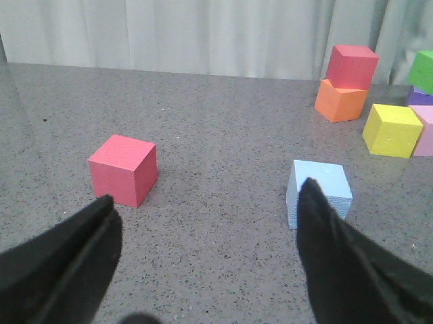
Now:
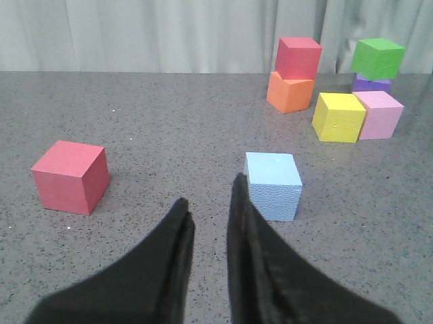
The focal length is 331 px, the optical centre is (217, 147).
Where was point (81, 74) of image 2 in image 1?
[134, 72]
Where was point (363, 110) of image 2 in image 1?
[420, 125]
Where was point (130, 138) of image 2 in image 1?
[178, 136]
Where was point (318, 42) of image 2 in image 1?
[374, 52]
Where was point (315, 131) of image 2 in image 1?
[365, 143]
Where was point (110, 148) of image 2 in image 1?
[158, 145]
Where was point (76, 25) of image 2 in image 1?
[133, 25]
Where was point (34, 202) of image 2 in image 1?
[87, 191]
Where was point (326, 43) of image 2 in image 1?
[382, 53]
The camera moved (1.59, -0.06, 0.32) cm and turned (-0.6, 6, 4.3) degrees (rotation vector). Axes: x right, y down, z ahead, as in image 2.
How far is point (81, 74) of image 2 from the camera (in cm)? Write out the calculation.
In image 1: (134, 72)
Lens distortion: small
With the camera's turn undone = (134, 72) rotated by (0.6, -6, -4.3) degrees = (90, 74)
Disparity in x = 90 - 81 = 9 px, too small to triangulate
Depth by eye: about 73.2 cm
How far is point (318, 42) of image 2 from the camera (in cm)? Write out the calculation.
In image 1: (374, 52)
Lens distortion: small
With the camera's turn undone = (374, 52) rotated by (0.6, -6, -4.3) degrees = (327, 42)
Disparity in x = 327 - 318 = 9 px, too small to triangulate
Depth by eye: about 76.9 cm
